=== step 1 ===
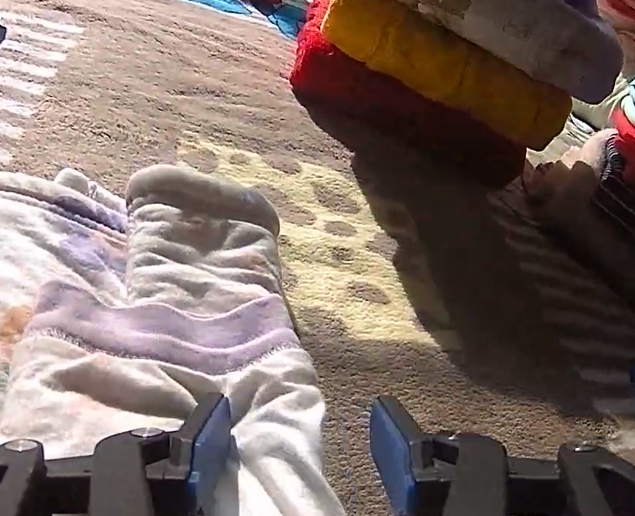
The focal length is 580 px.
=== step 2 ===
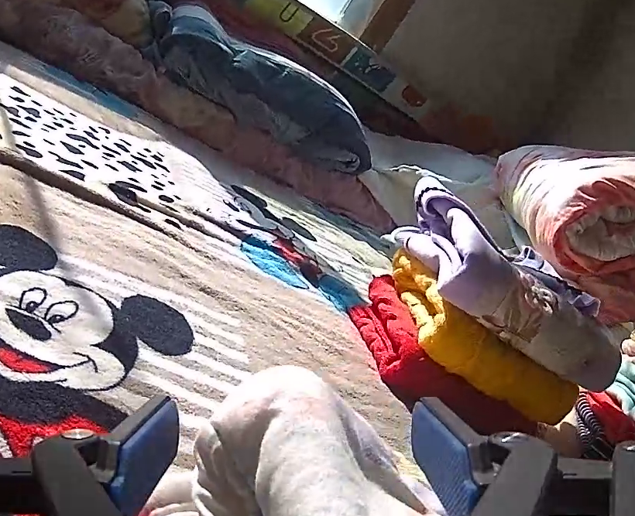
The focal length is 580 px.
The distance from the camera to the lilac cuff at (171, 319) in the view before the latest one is 0.16 metres.
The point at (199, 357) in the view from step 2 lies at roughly 0.36 metres from the camera.
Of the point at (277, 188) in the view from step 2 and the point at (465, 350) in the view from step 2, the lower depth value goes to the point at (465, 350) in the view from step 2.
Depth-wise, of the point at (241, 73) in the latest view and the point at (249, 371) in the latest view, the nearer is the point at (249, 371) in the latest view.
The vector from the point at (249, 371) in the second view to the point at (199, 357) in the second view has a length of 0.04 metres.
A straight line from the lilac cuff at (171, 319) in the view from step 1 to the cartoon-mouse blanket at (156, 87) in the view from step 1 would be 0.21 metres long.
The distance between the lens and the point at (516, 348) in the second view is 0.49 metres.
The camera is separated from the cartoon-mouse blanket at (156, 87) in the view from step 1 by 0.33 metres.
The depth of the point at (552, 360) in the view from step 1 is 0.29 metres.
